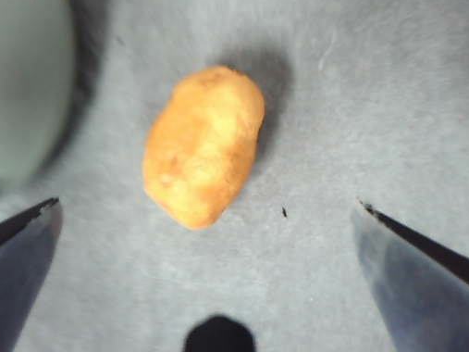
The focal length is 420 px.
Q: my fingertips and the potato, less than 160 millimeters apart?
(A) Yes
(B) No
A: A
